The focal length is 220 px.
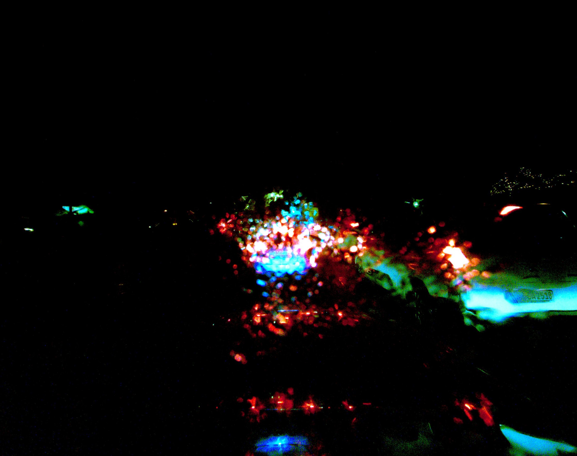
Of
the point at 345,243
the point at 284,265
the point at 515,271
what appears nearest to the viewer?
the point at 515,271

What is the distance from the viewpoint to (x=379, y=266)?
464 centimetres

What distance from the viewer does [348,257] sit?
32.1 ft

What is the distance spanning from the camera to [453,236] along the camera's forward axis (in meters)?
2.73

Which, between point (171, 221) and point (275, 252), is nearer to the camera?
point (275, 252)

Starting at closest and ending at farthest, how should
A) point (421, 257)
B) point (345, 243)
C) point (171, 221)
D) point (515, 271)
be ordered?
point (515, 271), point (421, 257), point (345, 243), point (171, 221)

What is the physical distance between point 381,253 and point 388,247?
1.12 feet

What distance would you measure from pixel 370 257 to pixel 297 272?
73.6 inches

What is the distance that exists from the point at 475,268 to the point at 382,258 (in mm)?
1938

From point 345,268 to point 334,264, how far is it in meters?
0.95

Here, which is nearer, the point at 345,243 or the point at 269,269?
the point at 269,269

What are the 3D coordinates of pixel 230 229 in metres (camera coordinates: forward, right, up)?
(41.50, -11.90, -0.52)

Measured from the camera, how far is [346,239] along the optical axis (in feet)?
32.4

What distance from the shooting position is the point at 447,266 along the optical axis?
105 inches

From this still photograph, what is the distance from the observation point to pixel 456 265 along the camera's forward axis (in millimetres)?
2658

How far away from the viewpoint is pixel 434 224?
117 inches

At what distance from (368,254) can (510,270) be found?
289 centimetres

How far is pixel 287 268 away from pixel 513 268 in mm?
4157

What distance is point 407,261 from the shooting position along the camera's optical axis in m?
3.51

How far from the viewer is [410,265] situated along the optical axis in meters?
3.42

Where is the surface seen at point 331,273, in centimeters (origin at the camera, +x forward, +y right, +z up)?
(716, 128, -154)

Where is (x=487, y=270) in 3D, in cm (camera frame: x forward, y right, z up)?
(259, 234, -52)

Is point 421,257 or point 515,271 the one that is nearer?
point 515,271
